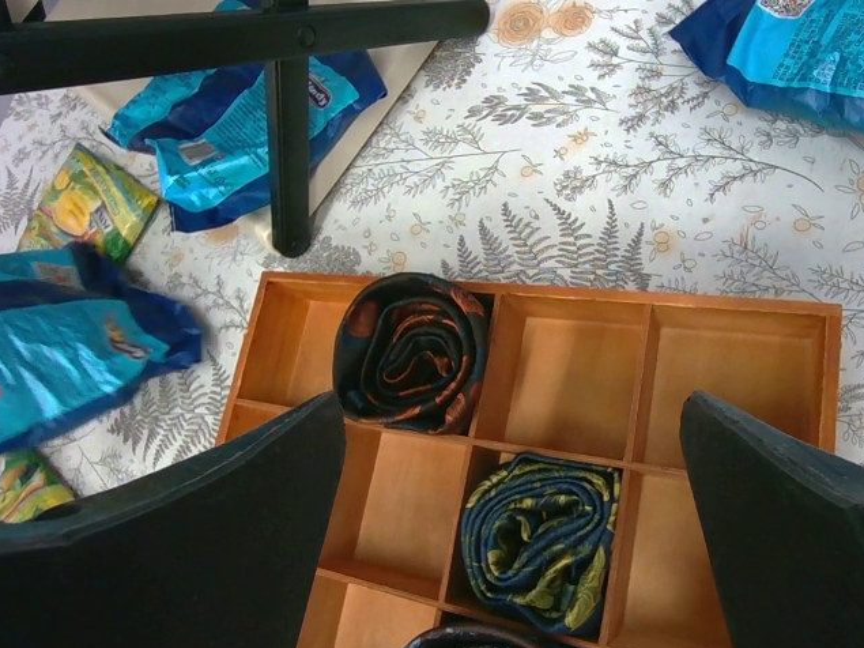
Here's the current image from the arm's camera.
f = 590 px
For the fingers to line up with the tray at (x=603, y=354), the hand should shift 5 centimetres to the right.
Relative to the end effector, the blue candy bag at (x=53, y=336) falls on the left.
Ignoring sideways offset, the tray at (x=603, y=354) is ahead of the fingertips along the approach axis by 13 centimetres.
